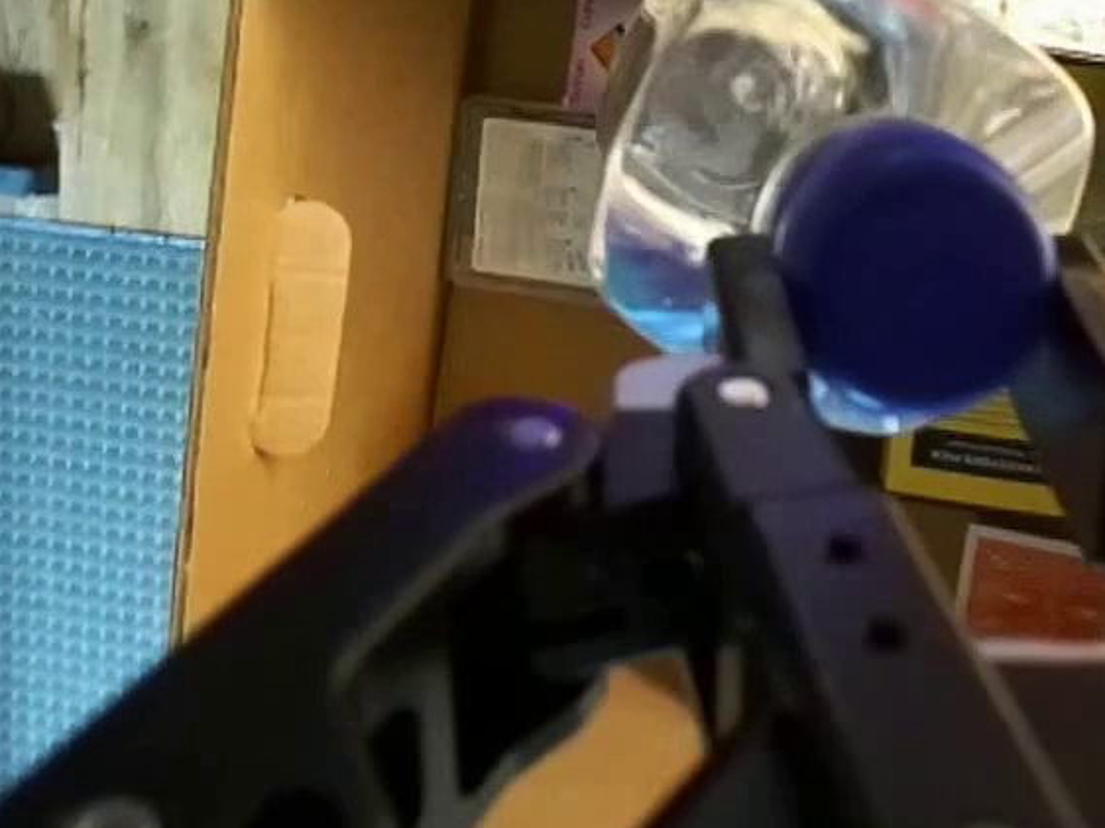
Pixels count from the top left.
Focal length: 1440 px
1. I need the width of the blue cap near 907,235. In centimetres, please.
2.8cm
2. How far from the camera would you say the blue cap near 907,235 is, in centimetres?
15.5cm
